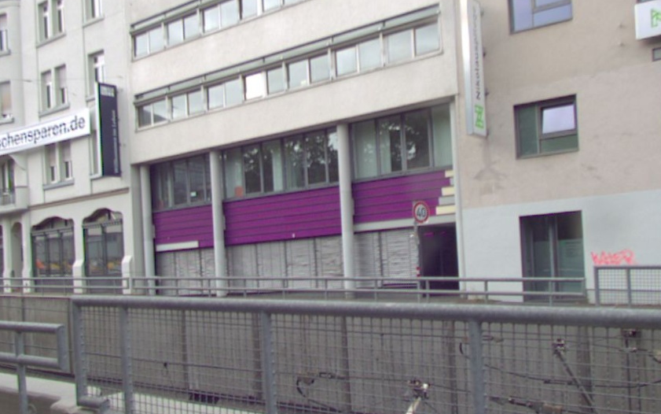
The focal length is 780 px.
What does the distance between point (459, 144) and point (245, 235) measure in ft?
33.1

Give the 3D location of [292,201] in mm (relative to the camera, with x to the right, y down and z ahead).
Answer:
(-1453, -194, 29673)

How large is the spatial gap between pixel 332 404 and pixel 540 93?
1361cm

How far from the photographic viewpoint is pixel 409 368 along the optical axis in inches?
479

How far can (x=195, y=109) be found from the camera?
3756cm

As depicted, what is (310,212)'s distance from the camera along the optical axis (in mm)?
29182

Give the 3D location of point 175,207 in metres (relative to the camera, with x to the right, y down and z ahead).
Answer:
(-7.00, 0.01, 35.03)

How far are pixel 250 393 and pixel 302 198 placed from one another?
15698 mm

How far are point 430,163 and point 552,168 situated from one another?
14.9 ft

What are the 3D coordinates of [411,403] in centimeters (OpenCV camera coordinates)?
(125, 297, 1216)

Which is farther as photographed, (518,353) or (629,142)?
(629,142)

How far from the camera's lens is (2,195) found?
41197 mm

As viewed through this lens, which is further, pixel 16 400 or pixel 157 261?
pixel 157 261

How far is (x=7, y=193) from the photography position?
40756mm

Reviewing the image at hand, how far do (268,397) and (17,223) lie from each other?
29.7 metres

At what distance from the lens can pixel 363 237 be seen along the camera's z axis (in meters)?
27.8

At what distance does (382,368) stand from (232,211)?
64.6ft

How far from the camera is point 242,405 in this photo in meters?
14.5

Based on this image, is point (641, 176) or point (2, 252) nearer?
point (641, 176)

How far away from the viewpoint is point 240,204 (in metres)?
31.3

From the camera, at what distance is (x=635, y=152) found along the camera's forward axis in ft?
72.0

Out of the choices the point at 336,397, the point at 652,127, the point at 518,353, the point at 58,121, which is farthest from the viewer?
the point at 58,121

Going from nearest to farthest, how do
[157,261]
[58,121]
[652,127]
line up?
[652,127] < [157,261] < [58,121]
